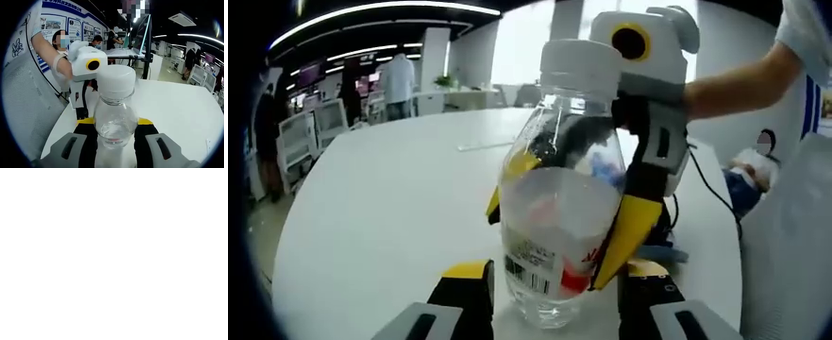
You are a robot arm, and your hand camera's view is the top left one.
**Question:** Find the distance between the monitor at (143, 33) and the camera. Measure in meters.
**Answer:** 0.273

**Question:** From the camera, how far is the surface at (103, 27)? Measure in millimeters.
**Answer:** 3462

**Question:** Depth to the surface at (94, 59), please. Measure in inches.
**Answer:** 4.8

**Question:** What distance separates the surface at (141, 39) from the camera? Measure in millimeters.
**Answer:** 300

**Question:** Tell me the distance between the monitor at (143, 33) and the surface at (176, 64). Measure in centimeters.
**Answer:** 424.7

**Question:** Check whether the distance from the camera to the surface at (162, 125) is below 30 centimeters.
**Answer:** Yes

